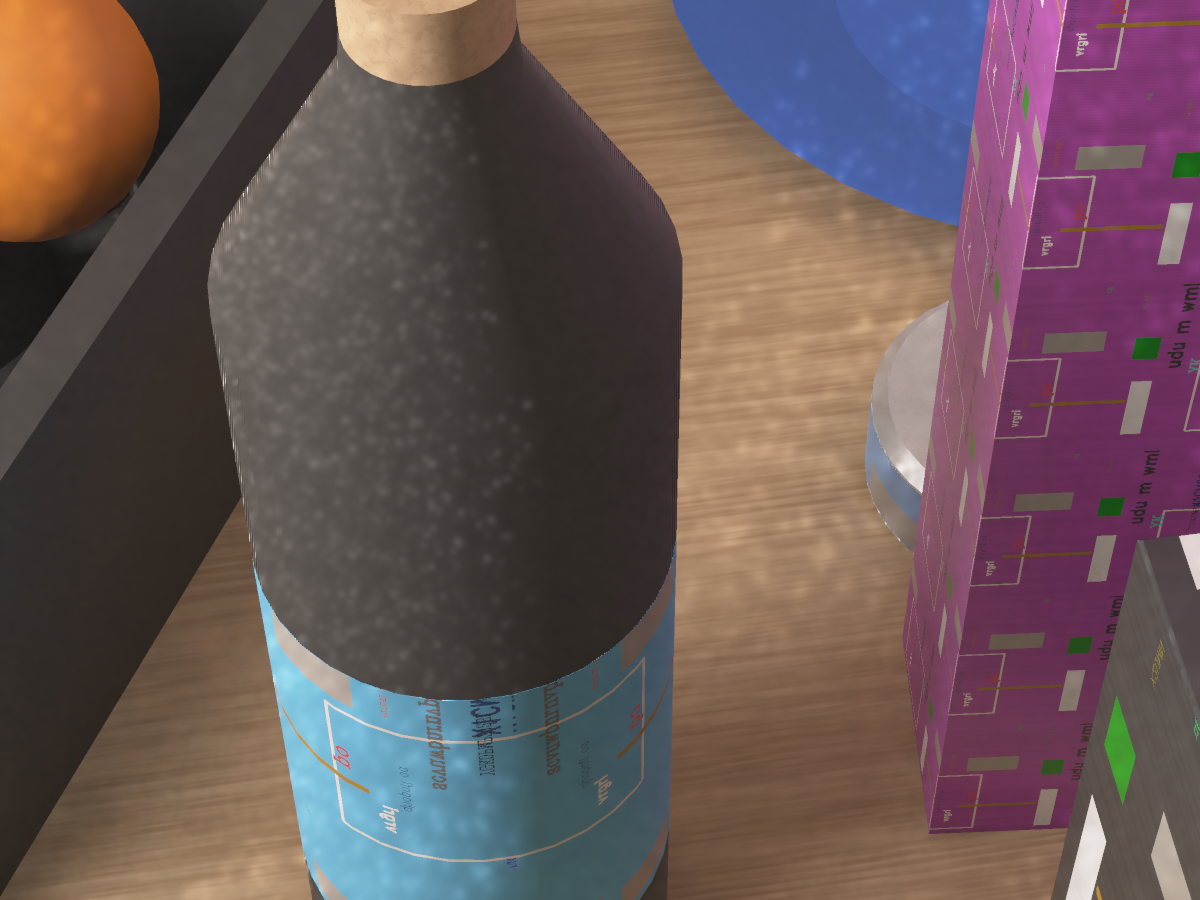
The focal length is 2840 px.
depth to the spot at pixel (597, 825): 24.3 inches.
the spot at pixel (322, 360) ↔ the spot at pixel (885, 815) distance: 10.9 inches.
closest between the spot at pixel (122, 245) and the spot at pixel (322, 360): The spot at pixel (322, 360).
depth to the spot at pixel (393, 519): 20.3 inches.
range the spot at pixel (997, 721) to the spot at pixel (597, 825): 4.5 inches.
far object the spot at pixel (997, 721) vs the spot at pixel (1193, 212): The spot at pixel (997, 721).
